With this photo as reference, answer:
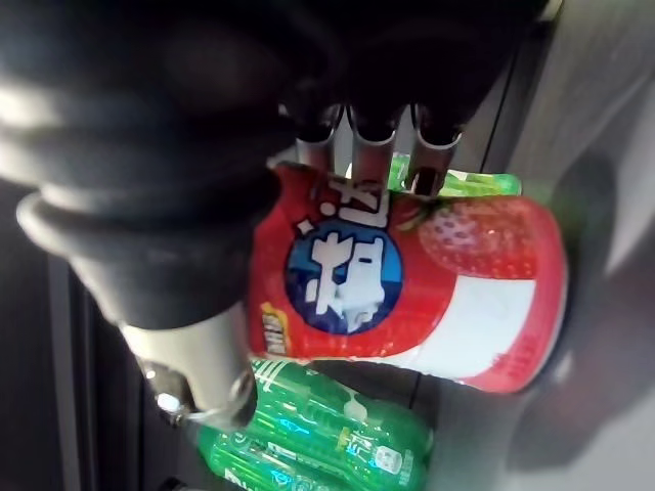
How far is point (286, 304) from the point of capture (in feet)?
0.291

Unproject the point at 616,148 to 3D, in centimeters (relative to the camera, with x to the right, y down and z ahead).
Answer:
(7.5, -2.7, 7.7)

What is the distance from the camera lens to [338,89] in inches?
2.86

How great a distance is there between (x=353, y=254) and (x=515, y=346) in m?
0.051

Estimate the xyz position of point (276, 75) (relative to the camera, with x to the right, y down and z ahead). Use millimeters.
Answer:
(-7, -29, 50)

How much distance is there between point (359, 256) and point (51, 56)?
0.238 feet

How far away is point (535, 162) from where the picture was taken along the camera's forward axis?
6.10 inches

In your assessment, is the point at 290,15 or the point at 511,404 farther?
the point at 511,404

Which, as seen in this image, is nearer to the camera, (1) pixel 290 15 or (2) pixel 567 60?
(1) pixel 290 15

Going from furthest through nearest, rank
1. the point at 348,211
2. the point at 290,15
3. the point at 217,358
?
the point at 348,211 > the point at 217,358 > the point at 290,15

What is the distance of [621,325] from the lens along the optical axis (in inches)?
2.37

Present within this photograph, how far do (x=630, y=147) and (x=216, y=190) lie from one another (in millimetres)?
92

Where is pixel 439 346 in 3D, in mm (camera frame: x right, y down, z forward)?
(35, 26, 90)

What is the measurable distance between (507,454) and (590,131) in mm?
106

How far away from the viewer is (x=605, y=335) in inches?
2.54

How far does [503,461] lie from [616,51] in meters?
0.131

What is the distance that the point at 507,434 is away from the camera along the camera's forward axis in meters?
0.103

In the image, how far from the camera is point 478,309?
0.284 feet

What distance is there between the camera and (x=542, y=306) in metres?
0.083

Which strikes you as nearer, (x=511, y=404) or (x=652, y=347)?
(x=652, y=347)

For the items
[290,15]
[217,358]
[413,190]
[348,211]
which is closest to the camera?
[290,15]

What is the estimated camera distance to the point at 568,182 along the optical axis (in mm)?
106

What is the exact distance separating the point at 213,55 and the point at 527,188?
0.554ft
